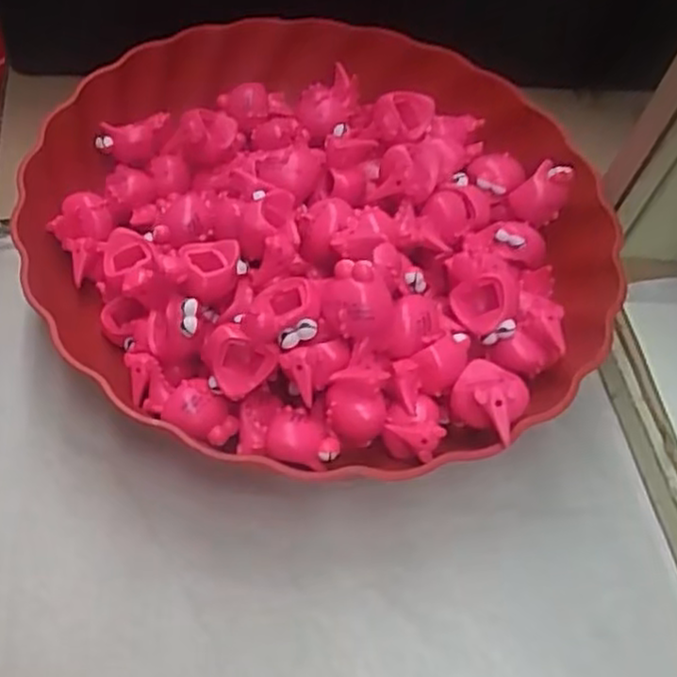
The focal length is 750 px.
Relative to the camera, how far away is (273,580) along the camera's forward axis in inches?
10.49

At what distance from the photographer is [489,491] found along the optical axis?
30.9 centimetres

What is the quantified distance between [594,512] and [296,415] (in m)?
0.126

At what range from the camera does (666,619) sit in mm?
288

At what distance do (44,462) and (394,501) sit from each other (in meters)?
0.137

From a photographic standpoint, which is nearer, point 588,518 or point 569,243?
point 588,518

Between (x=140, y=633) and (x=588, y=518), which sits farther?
(x=588, y=518)

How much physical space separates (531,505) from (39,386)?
0.204m

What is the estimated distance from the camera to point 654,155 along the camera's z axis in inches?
12.66

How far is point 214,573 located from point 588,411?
0.176 meters

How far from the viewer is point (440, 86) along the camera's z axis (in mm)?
401

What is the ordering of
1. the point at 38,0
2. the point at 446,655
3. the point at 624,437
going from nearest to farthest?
the point at 446,655 < the point at 624,437 < the point at 38,0

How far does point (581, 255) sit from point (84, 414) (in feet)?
0.720

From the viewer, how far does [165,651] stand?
0.240 m

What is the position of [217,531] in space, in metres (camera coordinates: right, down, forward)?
(-0.046, 0.073, 0.275)

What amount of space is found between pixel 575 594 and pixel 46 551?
0.634 ft

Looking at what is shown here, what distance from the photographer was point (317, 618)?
0.857ft

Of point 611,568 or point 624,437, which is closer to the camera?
point 611,568

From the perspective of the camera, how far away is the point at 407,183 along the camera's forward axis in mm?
307

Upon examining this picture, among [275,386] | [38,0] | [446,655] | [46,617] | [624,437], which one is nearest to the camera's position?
[46,617]

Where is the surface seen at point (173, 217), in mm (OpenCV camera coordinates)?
(-71, -51, 311)

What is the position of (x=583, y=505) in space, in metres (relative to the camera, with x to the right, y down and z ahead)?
(0.093, 0.067, 0.314)

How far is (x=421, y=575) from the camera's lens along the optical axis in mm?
280
